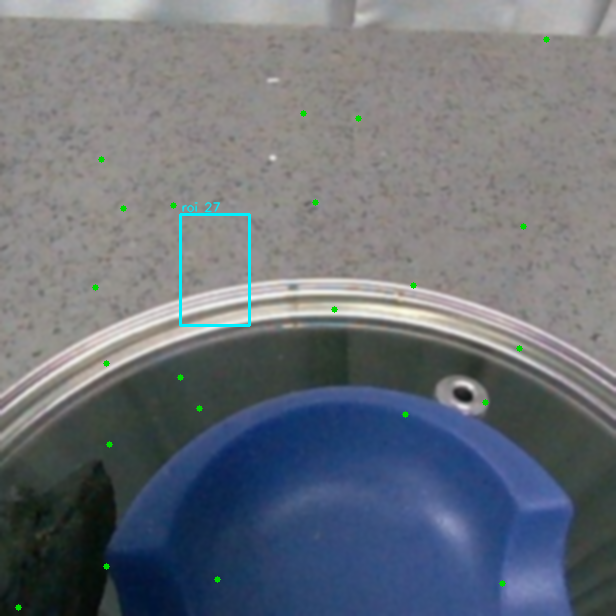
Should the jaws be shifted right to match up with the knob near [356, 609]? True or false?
false
